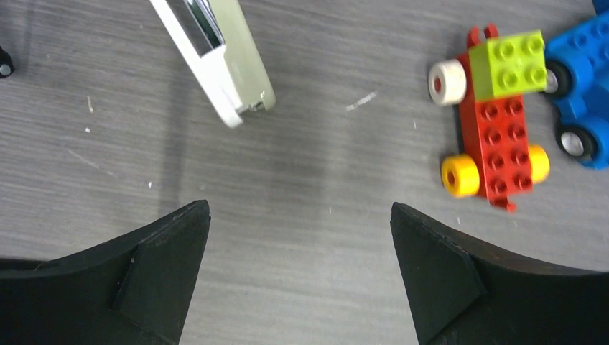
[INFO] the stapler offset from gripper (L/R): left 3.8cm
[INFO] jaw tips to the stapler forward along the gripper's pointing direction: 8.5cm
